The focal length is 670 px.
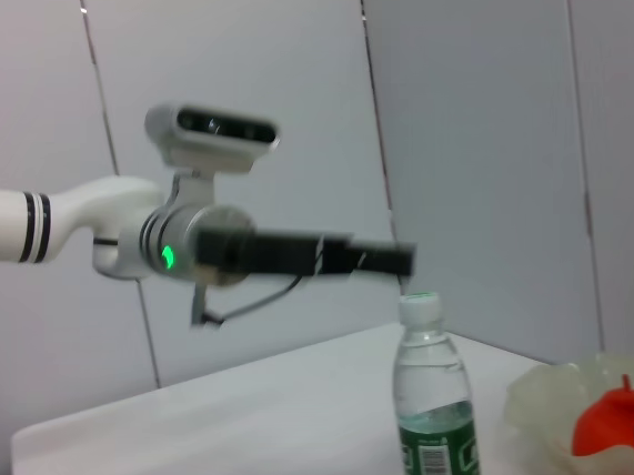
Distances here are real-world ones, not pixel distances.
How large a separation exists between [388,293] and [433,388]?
1.942 ft

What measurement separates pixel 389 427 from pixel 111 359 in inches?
16.63

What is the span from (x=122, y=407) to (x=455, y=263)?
48.7cm

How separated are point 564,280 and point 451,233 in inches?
8.30

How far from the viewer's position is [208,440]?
29.33 inches

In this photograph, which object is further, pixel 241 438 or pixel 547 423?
pixel 241 438

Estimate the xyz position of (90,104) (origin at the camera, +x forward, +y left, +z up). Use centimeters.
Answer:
(89.6, 29.7, 17.4)

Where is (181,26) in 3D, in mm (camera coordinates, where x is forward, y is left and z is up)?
(936, 186, 291)

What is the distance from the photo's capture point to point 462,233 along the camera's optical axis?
0.918 m

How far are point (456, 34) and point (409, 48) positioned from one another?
0.110 m

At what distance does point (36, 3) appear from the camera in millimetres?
866

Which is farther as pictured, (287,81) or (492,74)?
(287,81)

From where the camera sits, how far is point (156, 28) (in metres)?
0.923

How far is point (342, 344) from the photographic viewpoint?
40.09 inches

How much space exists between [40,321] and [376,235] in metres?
0.501

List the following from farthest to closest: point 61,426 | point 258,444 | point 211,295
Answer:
point 211,295, point 61,426, point 258,444

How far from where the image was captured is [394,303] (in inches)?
43.00

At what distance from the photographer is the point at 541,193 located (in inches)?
30.15

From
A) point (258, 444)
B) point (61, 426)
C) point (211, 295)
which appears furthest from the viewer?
point (211, 295)

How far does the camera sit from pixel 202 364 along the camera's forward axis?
98.5 centimetres

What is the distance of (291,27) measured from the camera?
3.264 ft

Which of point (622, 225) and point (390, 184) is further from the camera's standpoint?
point (390, 184)

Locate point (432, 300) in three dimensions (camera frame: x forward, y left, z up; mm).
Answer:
(496, -86, -47)
